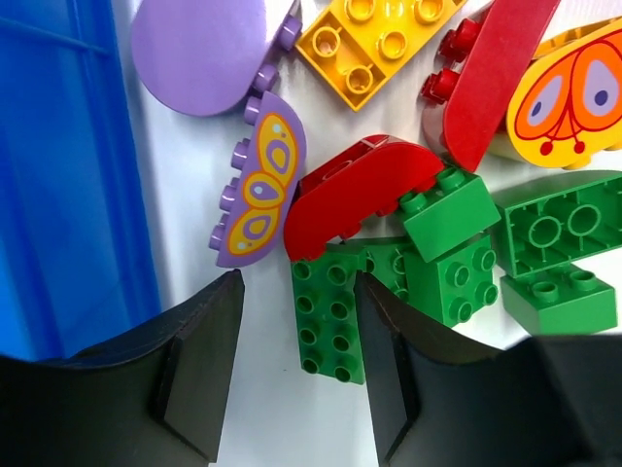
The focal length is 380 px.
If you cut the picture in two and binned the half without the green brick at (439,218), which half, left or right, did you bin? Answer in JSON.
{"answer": "left"}
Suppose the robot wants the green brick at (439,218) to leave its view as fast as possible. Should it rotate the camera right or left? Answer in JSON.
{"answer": "left"}
